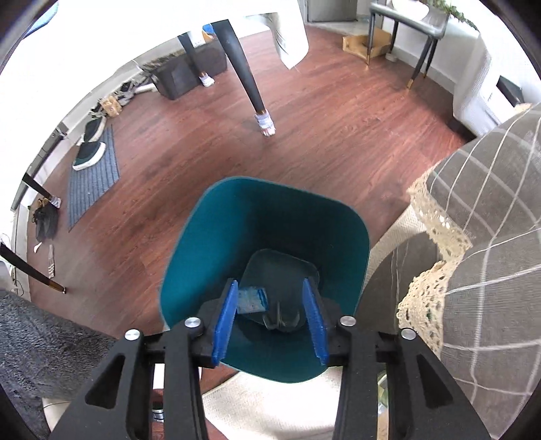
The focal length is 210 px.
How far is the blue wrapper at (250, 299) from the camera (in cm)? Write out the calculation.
Actual span ~ 6.2 cm
Endpoints: (250, 286), (252, 313)
Span in the image = sqrt((252 - 250)**2 + (313 - 286)**2) = 27 px
Distance = focal length * actual span / span in the image = 210 * 6.2 / 27 = 48.2 cm
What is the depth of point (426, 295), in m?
0.097
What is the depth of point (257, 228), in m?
0.419
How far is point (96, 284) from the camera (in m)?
0.535
